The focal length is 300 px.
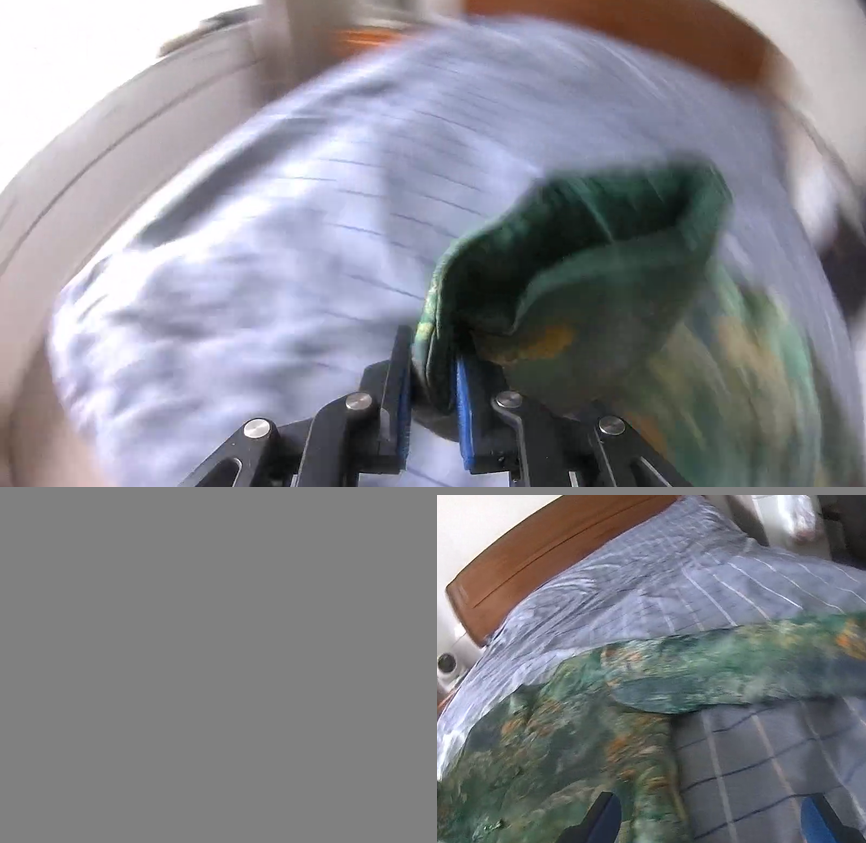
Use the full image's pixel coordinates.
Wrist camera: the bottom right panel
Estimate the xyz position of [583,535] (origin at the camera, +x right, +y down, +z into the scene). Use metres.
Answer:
(-0.457, -0.847, 1.739)

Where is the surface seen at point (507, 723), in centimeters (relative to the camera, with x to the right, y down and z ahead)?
(-30.1, 9.9, 56.1)

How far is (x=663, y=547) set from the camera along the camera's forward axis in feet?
4.664

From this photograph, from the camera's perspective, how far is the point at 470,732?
0.583 m

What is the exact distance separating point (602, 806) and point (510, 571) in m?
2.063

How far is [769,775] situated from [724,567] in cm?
62.9

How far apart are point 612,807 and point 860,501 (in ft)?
5.435

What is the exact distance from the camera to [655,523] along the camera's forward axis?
1.631 m

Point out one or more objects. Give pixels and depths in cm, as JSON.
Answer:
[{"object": "wooden headboard", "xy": [558, 533], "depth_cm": 172.6}]

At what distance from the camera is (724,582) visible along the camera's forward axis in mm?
652

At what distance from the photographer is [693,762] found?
0.891 feet

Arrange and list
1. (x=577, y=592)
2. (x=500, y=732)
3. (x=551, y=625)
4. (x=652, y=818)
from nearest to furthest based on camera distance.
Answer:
(x=652, y=818), (x=500, y=732), (x=551, y=625), (x=577, y=592)

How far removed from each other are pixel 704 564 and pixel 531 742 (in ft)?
2.248

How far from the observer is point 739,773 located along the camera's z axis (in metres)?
0.236

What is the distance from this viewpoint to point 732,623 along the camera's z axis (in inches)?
19.37

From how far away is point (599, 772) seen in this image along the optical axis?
306 millimetres

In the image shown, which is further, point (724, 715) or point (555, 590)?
point (555, 590)

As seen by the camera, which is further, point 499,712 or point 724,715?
point 499,712
